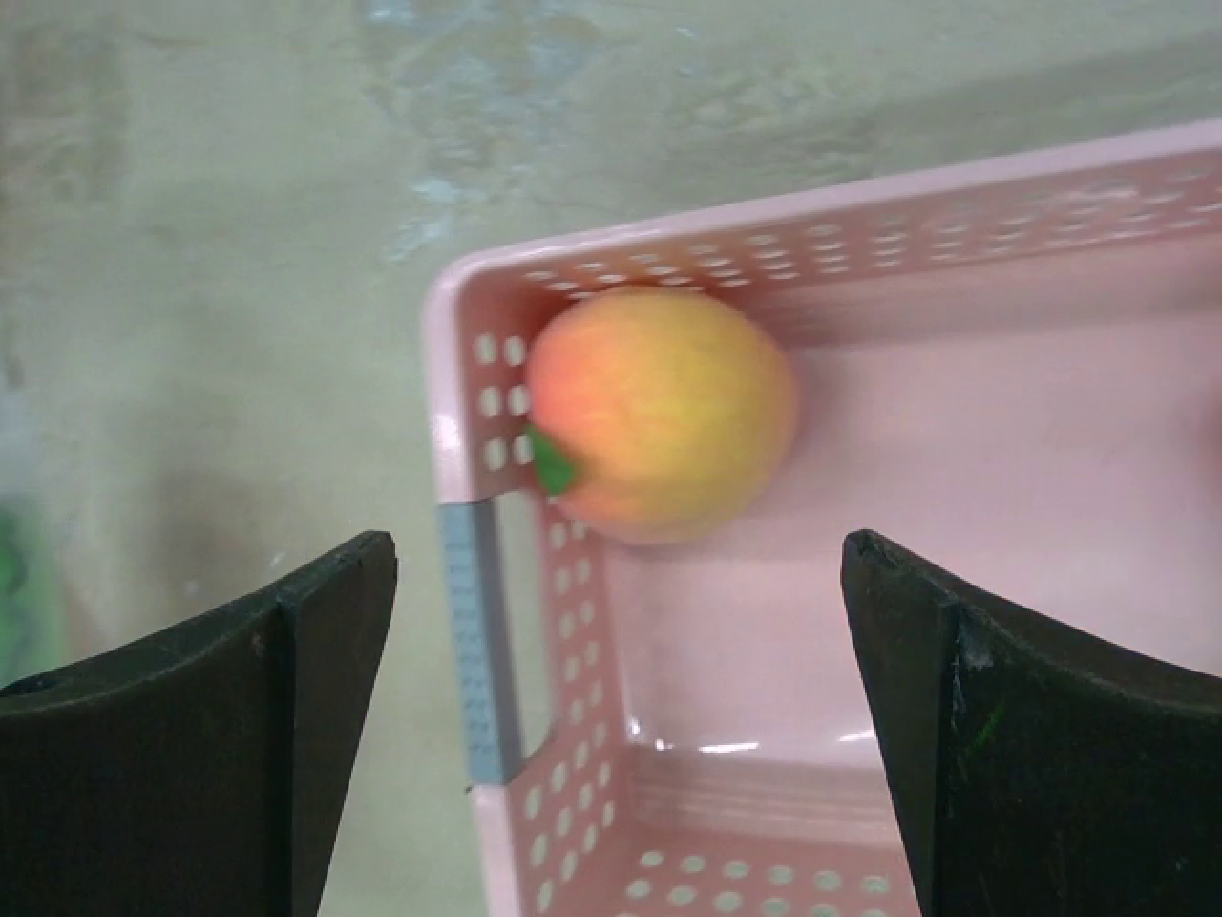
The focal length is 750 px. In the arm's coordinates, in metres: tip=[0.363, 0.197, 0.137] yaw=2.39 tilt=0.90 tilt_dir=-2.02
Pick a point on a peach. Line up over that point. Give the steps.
Peach: pixel (659, 411)
Where the gripper would land: (681, 522)
Offset right in the picture ≈ -0.005 m
Offset up in the picture ≈ 0.028 m
Picture right, in the arm's axes = (cos(yaw), sin(yaw)) = (cos(2.39), sin(2.39)) = (-0.731, 0.683)
Picture up, in the arm's axes = (-sin(yaw), cos(yaw)) = (-0.683, -0.731)
Move = offset right * picture right + offset up * picture up = -0.005 * (-0.731, 0.683) + 0.028 * (-0.683, -0.731) = (-0.015, -0.024) m
New position = tip + move = (0.363, 0.197) + (-0.015, -0.024) = (0.348, 0.173) m
Length of the move = sqrt((-0.015)^2 + (-0.024)^2) = 0.028 m
Lined up before the move (within 0.02 m)? 0.028 >= 0.02, so no
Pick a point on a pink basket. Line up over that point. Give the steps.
Pink basket: pixel (501, 631)
Where the gripper would land: (681, 522)
Offset right in the picture ≈ -0.052 m
Offset up in the picture ≈ -0.032 m
Picture right, in the arm's axes = (cos(yaw), sin(yaw)) = (cos(2.39), sin(2.39)) = (-0.731, 0.683)
Picture up, in the arm's axes = (-sin(yaw), cos(yaw)) = (-0.683, -0.731)
Move = offset right * picture right + offset up * picture up = -0.052 * (-0.731, 0.683) + (-0.032) * (-0.683, -0.731) = (0.060, -0.012) m
New position = tip + move = (0.363, 0.197) + (0.060, -0.012) = (0.423, 0.185) m
Length of the move = sqrt(0.060^2 + (-0.012)^2) = 0.061 m
Lined up before the move (within 0.02 m)? 0.061 >= 0.02, so no
